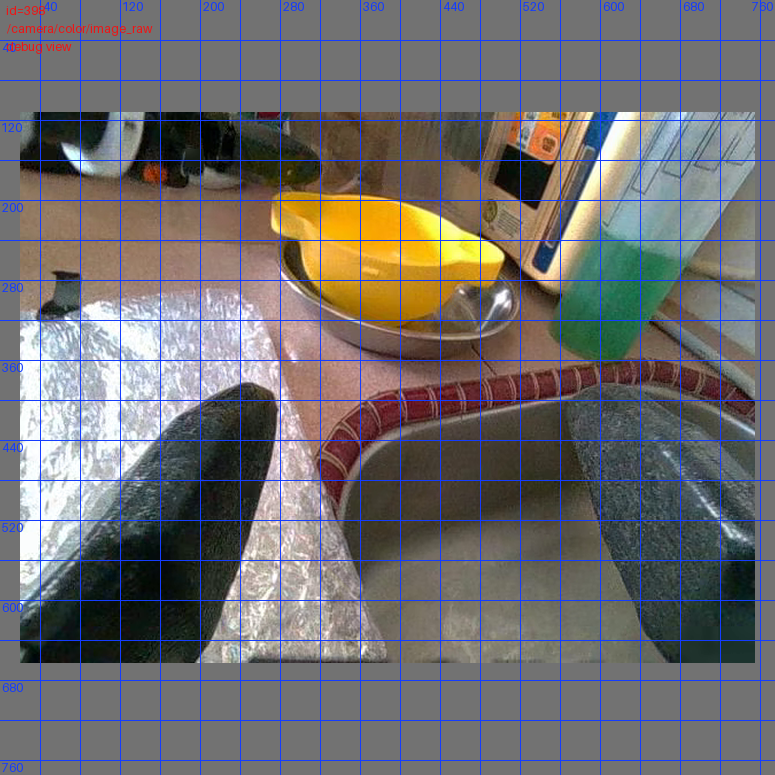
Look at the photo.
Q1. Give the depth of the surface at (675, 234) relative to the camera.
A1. 26.8 cm

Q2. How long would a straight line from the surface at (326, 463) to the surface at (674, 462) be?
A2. 15.5 cm

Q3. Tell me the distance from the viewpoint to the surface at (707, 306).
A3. 41.3 cm

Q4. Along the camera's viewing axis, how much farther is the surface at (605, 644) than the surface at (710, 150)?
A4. 7.9 cm

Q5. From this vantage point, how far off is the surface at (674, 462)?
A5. 6.8 cm

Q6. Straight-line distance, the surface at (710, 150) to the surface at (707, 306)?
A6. 21.5 cm

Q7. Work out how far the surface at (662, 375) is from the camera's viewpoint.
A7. 33.9 cm

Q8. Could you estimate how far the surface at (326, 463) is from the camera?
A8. 20.4 cm

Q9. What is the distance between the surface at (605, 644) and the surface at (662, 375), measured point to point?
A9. 19.6 cm

